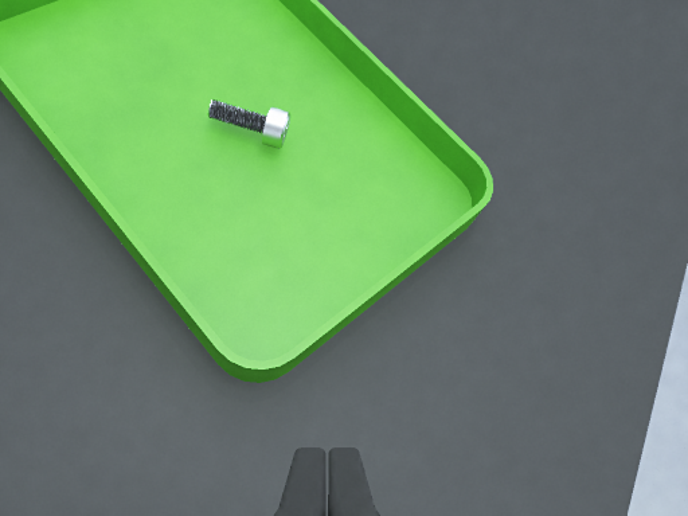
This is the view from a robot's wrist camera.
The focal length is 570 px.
more remote of the bolt at (x=254, y=121) and the spot at pixel (x=148, y=430) ... the bolt at (x=254, y=121)
the tray at (x=219, y=179) depth estimate ... 330 mm
the spot at pixel (x=169, y=73) distance from viewpoint ... 357 mm
the spot at pixel (x=210, y=97) depth estimate ... 355 mm
distance camera to the spot at pixel (x=129, y=481) ... 256 mm
estimated 3D distance, the tray at (x=219, y=179) to the bolt at (x=254, y=121) ... 40 mm
the spot at pixel (x=626, y=461) depth ... 305 mm
